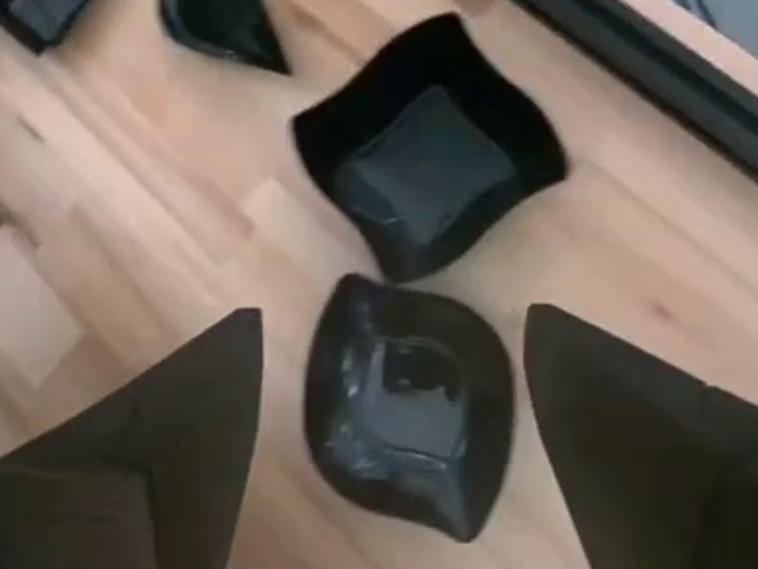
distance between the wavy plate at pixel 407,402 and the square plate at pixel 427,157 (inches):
4.2
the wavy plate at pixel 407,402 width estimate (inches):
3.3
